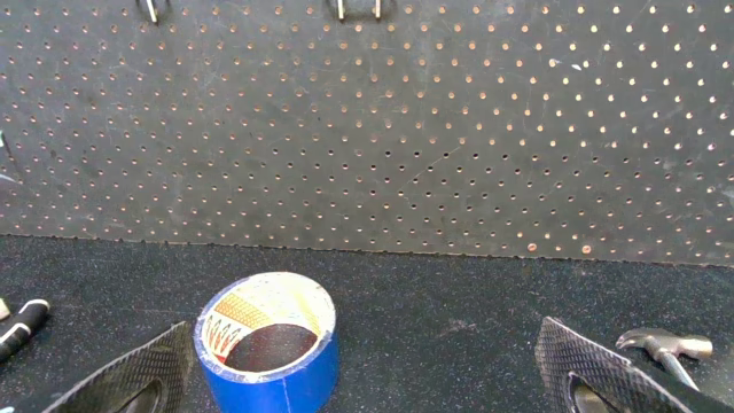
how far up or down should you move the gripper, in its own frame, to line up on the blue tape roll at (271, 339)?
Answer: 6.0in down
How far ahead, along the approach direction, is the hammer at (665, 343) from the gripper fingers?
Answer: 4.7in
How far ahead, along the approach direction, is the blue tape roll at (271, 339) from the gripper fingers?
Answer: 5.3in
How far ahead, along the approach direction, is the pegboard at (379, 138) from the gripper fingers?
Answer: 9.6in
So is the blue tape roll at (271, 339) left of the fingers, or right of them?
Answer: left
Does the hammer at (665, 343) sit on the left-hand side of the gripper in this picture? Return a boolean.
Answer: false
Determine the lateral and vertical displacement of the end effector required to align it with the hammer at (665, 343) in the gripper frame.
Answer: 8.3in right, 5.3in down
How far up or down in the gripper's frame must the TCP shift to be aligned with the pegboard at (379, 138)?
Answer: 1.0in down
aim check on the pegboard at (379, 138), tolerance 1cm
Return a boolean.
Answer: false
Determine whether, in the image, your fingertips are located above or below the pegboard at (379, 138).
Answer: below
